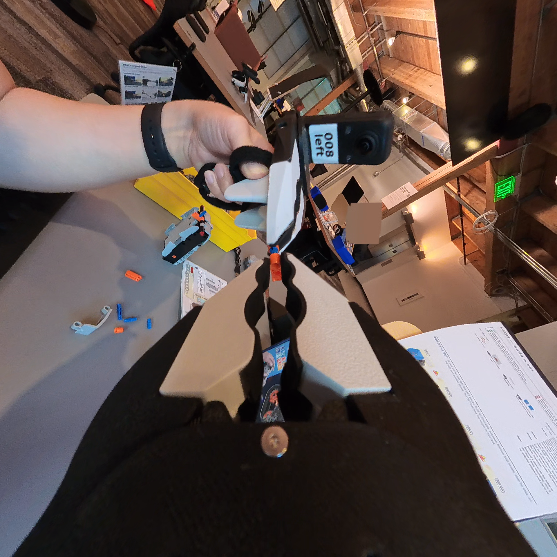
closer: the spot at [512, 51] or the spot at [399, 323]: The spot at [399, 323].
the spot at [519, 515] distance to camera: 33.9 cm.
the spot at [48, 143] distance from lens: 23.8 cm.
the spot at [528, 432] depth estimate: 38.8 cm.
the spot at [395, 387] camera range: 6.5 cm.
